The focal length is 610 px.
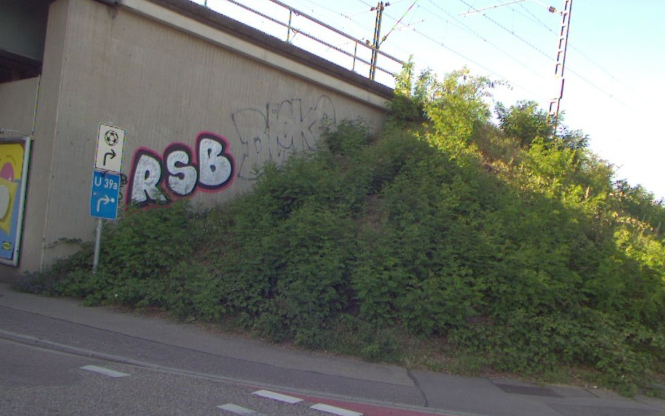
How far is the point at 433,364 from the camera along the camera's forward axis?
923 centimetres

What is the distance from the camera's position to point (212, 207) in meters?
15.5

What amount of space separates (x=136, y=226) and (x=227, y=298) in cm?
350

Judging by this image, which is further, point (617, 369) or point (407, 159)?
point (407, 159)

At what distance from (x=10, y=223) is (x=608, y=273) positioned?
489 inches

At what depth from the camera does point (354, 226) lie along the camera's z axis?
39.8ft

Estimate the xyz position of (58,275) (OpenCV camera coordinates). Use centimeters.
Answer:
(-587, 139, 1283)

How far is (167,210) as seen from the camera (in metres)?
14.4

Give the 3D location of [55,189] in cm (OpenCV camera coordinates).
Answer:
(-584, -35, 1281)

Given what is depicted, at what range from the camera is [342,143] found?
59.2ft

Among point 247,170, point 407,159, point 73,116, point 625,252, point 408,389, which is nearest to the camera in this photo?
point 408,389

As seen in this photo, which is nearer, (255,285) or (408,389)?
(408,389)

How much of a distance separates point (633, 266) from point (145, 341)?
9037 mm

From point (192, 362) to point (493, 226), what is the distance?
5.96m

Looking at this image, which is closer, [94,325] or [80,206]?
[94,325]

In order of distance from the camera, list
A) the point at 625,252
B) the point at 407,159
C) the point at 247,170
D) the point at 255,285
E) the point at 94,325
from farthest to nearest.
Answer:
1. the point at 247,170
2. the point at 407,159
3. the point at 625,252
4. the point at 255,285
5. the point at 94,325

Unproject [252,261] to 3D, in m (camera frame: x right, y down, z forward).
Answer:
(-1.56, 1.00, 11.68)

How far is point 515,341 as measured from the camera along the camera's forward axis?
10142 mm

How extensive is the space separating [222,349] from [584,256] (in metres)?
7.59

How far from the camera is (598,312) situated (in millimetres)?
10740

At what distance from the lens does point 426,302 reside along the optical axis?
9817 millimetres

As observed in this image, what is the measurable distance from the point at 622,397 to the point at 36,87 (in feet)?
42.4

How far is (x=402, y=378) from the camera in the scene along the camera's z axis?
8543mm
